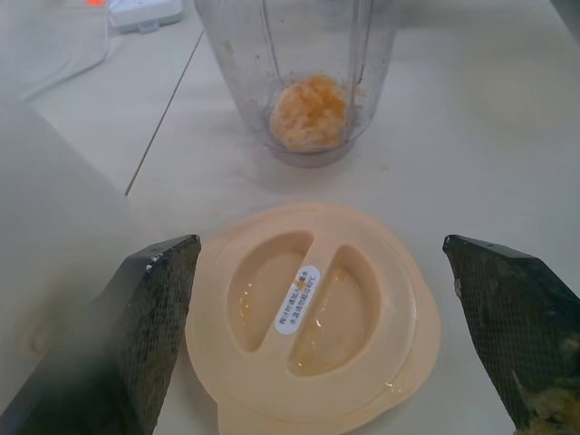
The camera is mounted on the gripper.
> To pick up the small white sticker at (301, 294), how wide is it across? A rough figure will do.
11mm.
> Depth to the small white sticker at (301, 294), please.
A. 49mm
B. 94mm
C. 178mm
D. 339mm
C
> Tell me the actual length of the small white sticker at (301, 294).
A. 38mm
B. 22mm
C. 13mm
A
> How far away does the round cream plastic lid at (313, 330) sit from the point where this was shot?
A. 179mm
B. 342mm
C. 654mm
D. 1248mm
A
